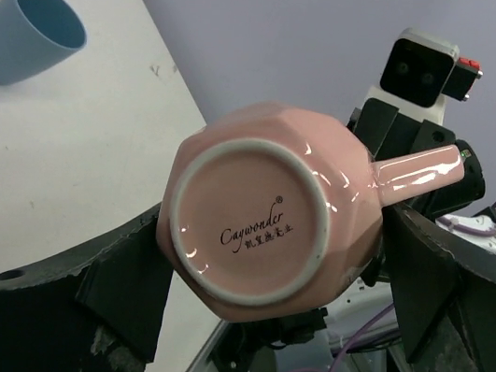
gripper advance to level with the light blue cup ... 24.5 centimeters
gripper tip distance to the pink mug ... 4.4 centimeters
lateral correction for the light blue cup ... left 26.4 centimeters
